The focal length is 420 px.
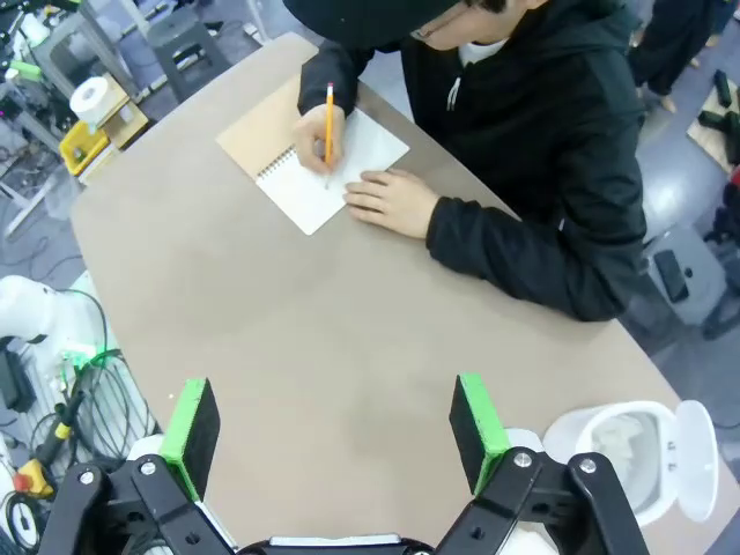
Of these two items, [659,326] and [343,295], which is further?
[659,326]

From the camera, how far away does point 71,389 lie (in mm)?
677

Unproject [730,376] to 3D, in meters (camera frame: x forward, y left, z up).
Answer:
(1.217, -1.447, -0.359)

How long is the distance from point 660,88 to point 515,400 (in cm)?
186.2

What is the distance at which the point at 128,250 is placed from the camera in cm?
63.9

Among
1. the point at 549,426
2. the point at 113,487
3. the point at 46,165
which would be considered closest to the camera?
the point at 113,487

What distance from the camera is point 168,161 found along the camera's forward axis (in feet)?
2.254

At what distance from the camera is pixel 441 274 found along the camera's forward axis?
1.830 ft

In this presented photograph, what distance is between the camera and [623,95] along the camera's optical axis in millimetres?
367

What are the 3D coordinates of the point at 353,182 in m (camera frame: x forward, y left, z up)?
(0.619, 0.027, 0.158)

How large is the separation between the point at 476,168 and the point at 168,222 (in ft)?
1.677

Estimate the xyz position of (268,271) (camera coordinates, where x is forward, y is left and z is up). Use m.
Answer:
(0.591, 0.147, 0.023)

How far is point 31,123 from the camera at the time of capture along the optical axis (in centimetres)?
154.3

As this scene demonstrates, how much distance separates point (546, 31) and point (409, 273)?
352 mm

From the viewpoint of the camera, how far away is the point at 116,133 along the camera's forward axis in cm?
169.5

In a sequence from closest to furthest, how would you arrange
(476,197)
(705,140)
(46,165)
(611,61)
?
(611,61) → (476,197) → (705,140) → (46,165)

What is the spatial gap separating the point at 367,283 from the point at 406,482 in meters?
0.265

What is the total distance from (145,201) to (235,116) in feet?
0.738

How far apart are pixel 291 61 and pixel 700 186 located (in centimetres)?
182.0

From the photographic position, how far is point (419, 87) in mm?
601

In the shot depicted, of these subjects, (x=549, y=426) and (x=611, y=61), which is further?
(x=549, y=426)

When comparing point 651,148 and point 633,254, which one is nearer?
point 633,254

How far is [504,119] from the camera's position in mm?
509
